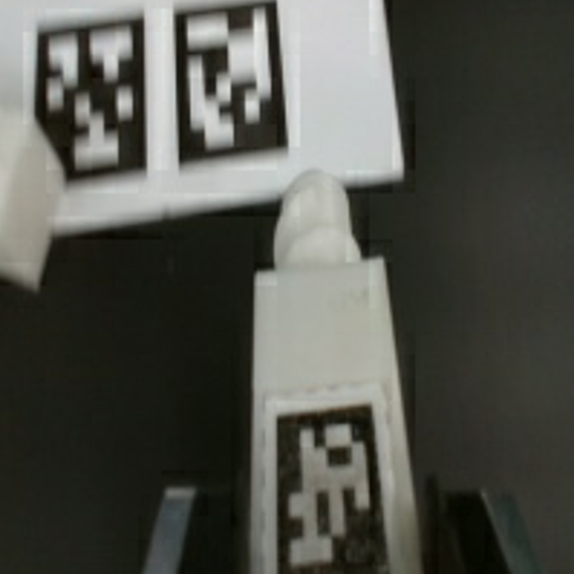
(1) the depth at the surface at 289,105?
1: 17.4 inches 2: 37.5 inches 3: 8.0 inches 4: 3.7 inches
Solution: 3
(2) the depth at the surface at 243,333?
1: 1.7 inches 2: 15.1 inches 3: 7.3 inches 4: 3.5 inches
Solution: 3
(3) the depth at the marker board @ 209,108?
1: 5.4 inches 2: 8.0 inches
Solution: 2
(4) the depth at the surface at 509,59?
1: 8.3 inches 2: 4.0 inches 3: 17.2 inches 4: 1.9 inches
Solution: 1
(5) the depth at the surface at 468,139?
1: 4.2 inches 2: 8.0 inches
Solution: 2
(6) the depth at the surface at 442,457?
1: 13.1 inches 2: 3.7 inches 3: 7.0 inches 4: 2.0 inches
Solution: 3
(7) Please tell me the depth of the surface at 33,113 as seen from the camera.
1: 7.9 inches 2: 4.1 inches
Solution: 1
